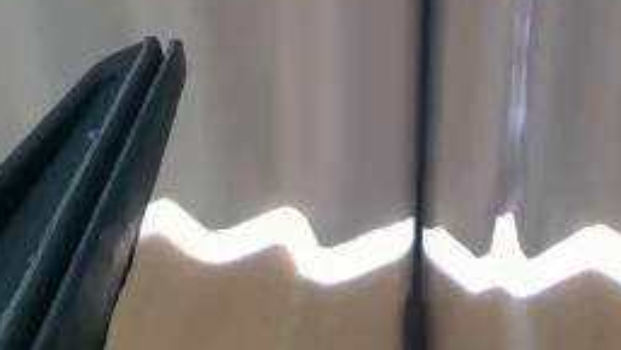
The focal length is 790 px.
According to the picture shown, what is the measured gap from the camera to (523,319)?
40.86 inches

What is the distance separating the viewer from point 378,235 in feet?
3.718

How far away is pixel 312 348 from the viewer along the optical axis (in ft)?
3.329

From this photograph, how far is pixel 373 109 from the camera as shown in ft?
3.320

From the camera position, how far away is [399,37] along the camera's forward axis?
0.957 metres

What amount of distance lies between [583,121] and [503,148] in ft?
0.351

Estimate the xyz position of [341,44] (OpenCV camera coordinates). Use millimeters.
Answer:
(40, -159, 945)

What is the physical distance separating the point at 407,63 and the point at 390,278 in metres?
0.307

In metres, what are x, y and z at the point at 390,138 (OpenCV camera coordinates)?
(0.109, -0.050, 1.044)

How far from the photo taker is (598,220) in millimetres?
1064

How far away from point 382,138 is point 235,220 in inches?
10.60

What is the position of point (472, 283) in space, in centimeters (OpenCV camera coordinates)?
(22.7, 14.9, 109.4)

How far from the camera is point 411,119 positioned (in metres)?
1.030

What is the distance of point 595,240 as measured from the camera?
1077mm

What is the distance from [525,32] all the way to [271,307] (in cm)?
48.8

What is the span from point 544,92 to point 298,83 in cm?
31.2

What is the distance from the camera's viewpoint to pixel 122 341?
3.501 feet

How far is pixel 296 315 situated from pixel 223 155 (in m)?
0.239
